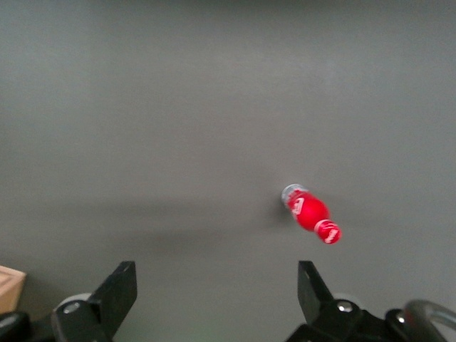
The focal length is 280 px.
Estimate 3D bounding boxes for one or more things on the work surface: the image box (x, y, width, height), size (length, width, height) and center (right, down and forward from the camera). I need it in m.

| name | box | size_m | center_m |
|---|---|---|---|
| red soda bottle | [282, 184, 60, 60] | [0.043, 0.041, 0.187] | [0.125, 0.056, 0.443] |

